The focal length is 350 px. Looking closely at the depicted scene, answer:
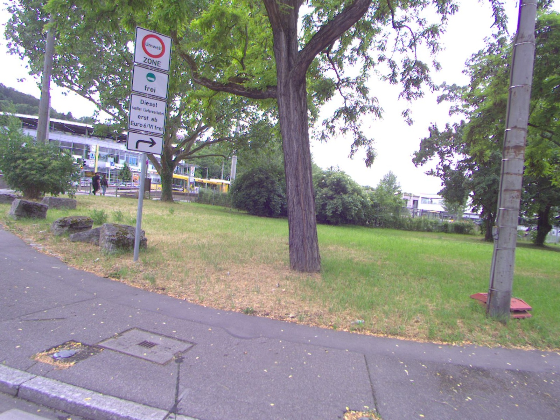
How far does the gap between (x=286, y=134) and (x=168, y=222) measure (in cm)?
800

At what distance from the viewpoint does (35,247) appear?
709cm

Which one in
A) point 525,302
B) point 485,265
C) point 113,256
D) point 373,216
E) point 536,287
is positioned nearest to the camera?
point 525,302

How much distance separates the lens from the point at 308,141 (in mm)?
6524

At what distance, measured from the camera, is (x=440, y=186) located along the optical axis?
88.1 ft

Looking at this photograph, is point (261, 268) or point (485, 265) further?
point (485, 265)

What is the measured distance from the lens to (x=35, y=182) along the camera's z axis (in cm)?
1522

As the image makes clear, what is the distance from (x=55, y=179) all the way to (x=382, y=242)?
1419 cm

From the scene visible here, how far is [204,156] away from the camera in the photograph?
26.9 m

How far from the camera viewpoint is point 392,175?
68.7 metres

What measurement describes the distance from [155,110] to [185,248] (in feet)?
10.2

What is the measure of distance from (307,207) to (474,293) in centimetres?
345

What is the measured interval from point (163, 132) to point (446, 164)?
80.3 feet

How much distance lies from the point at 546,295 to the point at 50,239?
10.3 metres

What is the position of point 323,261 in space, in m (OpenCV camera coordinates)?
(0.96, 1.07, 7.36)

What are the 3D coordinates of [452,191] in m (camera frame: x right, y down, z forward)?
(12.73, -1.29, 24.87)

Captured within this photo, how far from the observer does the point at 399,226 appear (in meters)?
28.9

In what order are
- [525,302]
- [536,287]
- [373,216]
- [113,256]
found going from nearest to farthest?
1. [525,302]
2. [113,256]
3. [536,287]
4. [373,216]

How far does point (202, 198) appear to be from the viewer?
37109mm

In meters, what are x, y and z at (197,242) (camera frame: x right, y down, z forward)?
(-2.14, 0.81, 9.08)

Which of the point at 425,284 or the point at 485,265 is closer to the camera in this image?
the point at 425,284

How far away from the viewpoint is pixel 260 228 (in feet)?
50.2

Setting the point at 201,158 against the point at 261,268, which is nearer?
the point at 261,268
